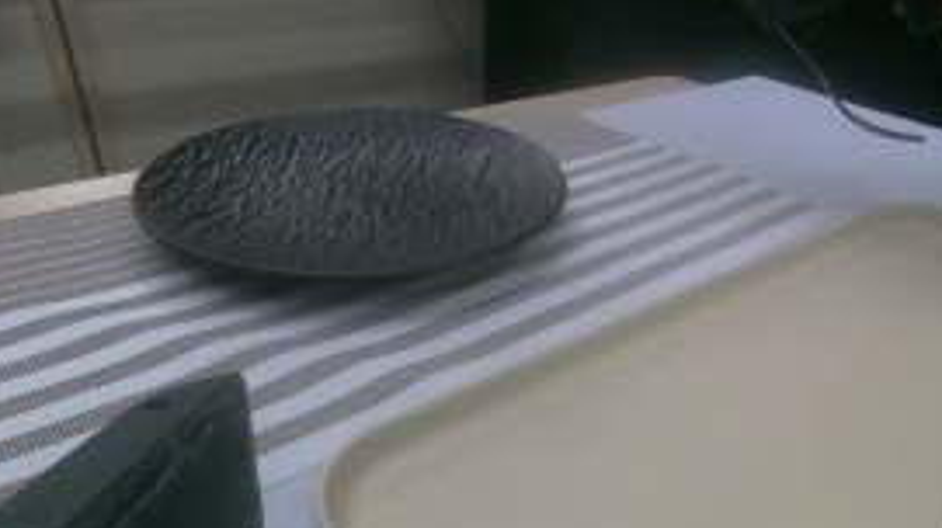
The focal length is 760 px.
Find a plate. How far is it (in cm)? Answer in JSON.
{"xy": [349, 189], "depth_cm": 40.2}
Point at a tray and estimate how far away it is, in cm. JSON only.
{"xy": [769, 460], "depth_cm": 25.2}
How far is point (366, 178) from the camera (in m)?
0.414
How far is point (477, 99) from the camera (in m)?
1.871
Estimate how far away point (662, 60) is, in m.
1.296
